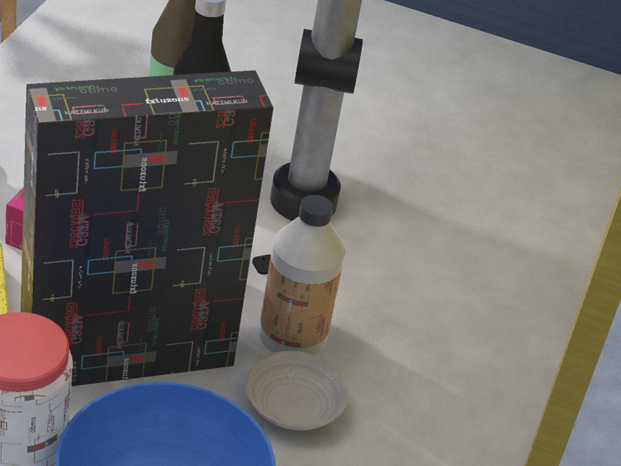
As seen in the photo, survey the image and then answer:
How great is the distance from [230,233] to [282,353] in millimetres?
158

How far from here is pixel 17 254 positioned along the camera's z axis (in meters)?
1.506

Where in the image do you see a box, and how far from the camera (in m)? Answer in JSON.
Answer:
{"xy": [143, 217], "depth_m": 1.271}

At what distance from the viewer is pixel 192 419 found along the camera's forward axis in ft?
4.316

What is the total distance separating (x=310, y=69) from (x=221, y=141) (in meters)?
0.271

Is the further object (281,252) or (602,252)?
(281,252)

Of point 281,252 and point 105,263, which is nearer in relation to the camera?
point 105,263

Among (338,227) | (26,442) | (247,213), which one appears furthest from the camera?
(338,227)

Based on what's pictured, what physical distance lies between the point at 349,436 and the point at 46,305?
302 millimetres

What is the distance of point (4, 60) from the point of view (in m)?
1.757

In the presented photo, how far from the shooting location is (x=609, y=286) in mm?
879

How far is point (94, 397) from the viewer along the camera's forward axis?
1374 millimetres

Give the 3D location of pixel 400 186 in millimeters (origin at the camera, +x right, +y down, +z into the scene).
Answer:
(100, -53, 1682)

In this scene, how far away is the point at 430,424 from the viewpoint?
1.408 metres

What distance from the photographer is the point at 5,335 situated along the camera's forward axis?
3.987 feet

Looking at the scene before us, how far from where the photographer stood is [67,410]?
1.247 m

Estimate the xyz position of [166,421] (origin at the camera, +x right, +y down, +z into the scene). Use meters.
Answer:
(-0.126, 0.165, 1.316)

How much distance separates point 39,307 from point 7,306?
0.112 m
